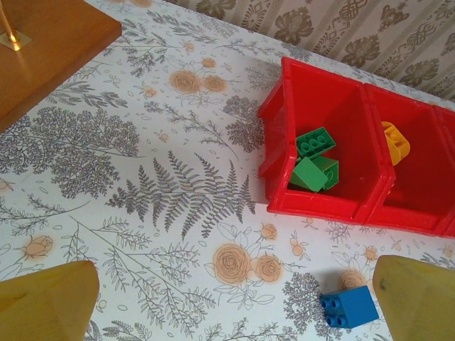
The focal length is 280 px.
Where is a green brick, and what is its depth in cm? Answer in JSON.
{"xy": [329, 166], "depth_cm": 33.8}
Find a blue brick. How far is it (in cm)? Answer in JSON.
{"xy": [350, 308], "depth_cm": 26.8}
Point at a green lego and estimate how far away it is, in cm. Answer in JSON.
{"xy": [307, 177], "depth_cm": 32.0}
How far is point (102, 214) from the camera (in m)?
0.264
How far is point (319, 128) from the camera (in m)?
0.372
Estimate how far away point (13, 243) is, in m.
0.232
